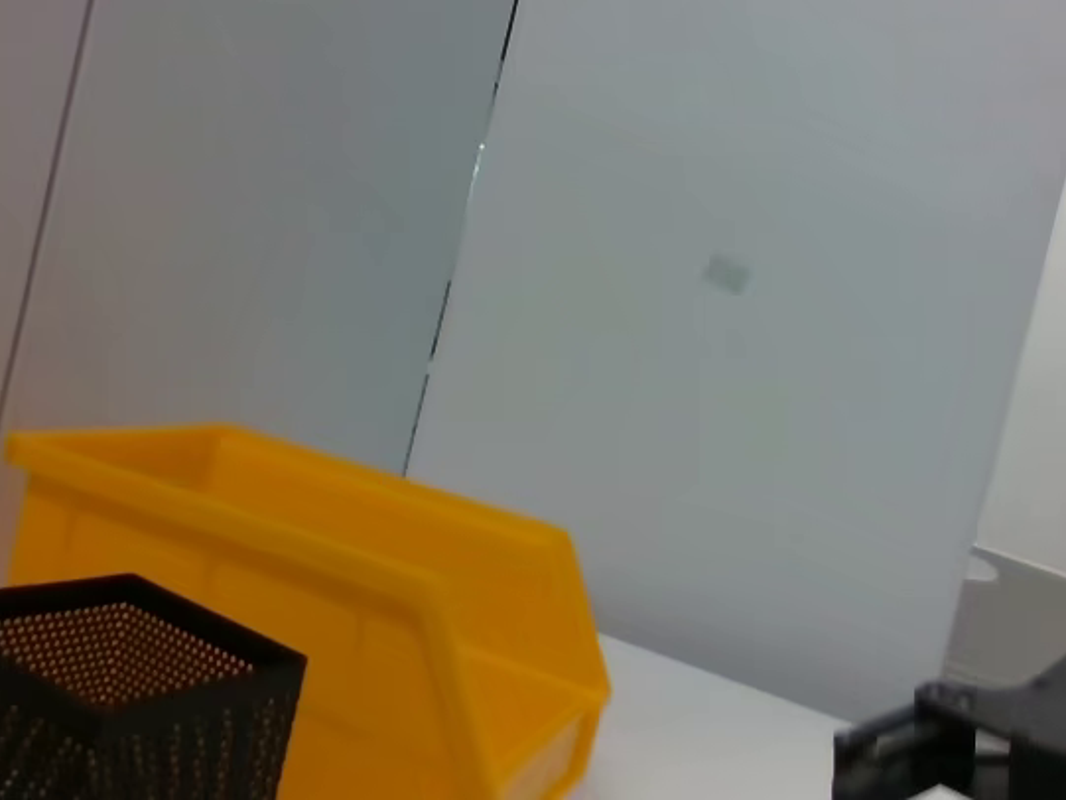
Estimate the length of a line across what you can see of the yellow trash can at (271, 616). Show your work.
Actual size: about 24.0 cm
Endpoints: (18, 538), (598, 718)
Apparent size = sqrt((598 - 18)^2 + (718 - 538)^2) = 607 px
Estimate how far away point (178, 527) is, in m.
0.43
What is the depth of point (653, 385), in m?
0.88
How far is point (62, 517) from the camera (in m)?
0.45
